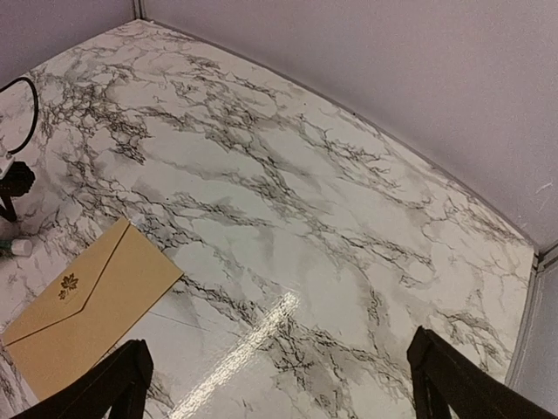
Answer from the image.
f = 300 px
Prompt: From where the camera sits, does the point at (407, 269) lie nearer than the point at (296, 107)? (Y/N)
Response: Y.

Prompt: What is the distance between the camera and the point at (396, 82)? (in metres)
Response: 0.438

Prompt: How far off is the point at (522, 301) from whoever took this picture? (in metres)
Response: 0.318

